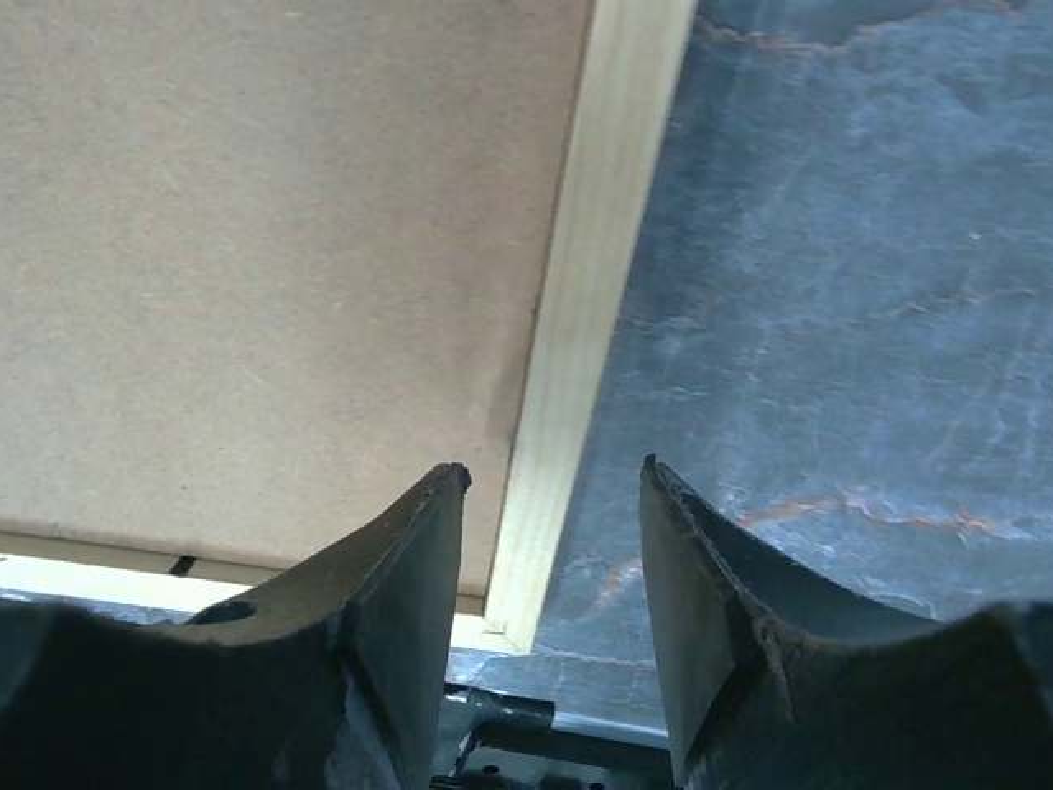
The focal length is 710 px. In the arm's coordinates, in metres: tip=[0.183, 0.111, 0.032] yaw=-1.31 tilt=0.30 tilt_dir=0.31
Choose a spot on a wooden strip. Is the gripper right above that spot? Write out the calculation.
Wooden strip: at (630, 58)
Where the gripper would land: (551, 445)
Gap right in the image ≈ 0.014 m
Gap up in the image ≈ 0.079 m
Image right, in the arm's axes = (cos(yaw), sin(yaw)) = (cos(-1.31), sin(-1.31)) = (0.258, -0.966)
Image up, in the arm's axes = (-sin(yaw), cos(yaw)) = (0.966, 0.258)
Move = gap right × image right + gap up × image up = 0.014 × (0.258, -0.966) + 0.079 × (0.966, 0.258) = (0.080, 0.007) m
Target = tip + move = (0.183, 0.111) + (0.080, 0.007) = (0.263, 0.118) m
Distance to move = √(0.080² + 0.007²) = 0.080 m
Lined up (within 0.02 m)? 0.080 ≥ 0.02, so no
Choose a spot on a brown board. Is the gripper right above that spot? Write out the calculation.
Brown board: at (209, 198)
Where the gripper would land: (551, 445)
Gap right in the image ≈ -0.067 m
Gap up in the image ≈ 0.053 m
Image right, in the arm's axes = (cos(yaw), sin(yaw)) = (cos(-1.31), sin(-1.31)) = (0.258, -0.966)
Image up, in the arm's axes = (-sin(yaw), cos(yaw)) = (0.966, 0.258)
Move = gap right × image right + gap up × image up = -0.067 × (0.258, -0.966) + 0.053 × (0.966, 0.258) = (0.034, 0.078) m
Target = tip + move = (0.183, 0.111) + (0.034, 0.078) = (0.217, 0.189) m
Distance to move = √(0.034² + 0.078²) = 0.085 m
Lined up (within 0.02 m)? 0.085 ≥ 0.02, so no
